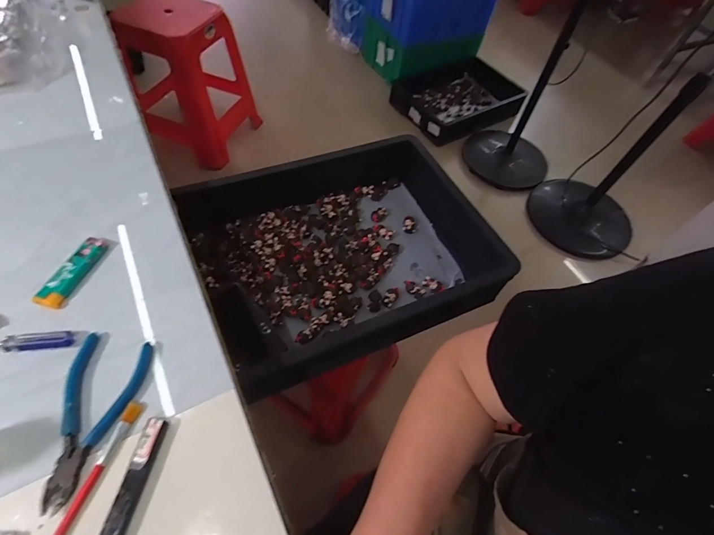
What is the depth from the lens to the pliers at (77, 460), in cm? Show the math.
Opposite edges: (152, 344), (42, 514)
Physical size across the line of sight ≈ 16.3 cm
Apparent size = sqrt((152 - 42)^2 + (514 - 344)^2) = 202 px
Focal length ≈ 370 px
Distance = focal length * physical size / apparent size = 370 * 16.3 / 202 = 29.9 cm
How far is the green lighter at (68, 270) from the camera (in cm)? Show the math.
Opposite edges: (102, 238), (44, 306)
Physical size across the line of sight ≈ 8.8 cm
Apparent size = sqrt((102 - 44)^2 + (306 - 238)^2) = 89 px
Distance = focal length * physical size / apparent size = 370 * 8.8 / 89 = 36.6 cm
